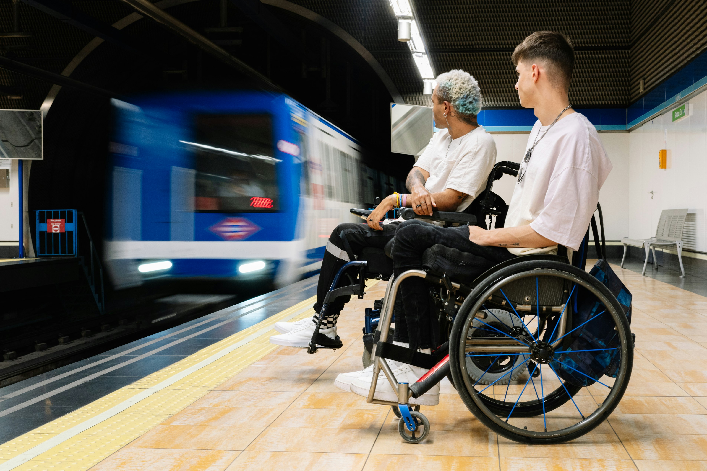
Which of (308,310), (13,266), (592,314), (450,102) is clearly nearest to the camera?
(592,314)

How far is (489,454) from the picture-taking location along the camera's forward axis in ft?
6.33

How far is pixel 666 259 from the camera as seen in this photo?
9.14 metres

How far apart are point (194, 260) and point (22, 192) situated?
623 cm

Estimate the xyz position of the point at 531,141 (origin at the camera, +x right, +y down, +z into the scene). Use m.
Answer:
(0.67, -0.35, 2.16)

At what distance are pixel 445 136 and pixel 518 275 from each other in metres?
1.08

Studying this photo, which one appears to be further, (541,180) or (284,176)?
(284,176)

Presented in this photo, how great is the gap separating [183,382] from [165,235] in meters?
4.03

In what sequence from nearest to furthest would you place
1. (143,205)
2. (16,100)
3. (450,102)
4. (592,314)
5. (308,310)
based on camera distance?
(592,314), (450,102), (308,310), (143,205), (16,100)

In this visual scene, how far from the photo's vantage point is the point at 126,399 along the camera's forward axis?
265 cm

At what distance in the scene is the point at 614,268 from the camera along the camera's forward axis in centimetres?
955

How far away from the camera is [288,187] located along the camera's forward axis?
7.09 meters

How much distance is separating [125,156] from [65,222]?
4.89 metres

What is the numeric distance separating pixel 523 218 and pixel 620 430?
0.90 metres

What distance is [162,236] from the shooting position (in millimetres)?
6629

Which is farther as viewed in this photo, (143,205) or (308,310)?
(143,205)

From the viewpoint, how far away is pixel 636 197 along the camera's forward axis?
11.2 m

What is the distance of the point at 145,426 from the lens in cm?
228

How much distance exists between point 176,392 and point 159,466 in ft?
2.81

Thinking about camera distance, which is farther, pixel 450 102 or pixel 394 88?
pixel 394 88

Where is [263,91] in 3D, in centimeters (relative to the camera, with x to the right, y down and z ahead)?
(-107, -171, 685)

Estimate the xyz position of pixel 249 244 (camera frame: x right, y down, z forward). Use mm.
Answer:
(-1248, 105, 6875)

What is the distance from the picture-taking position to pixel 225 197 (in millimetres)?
6766
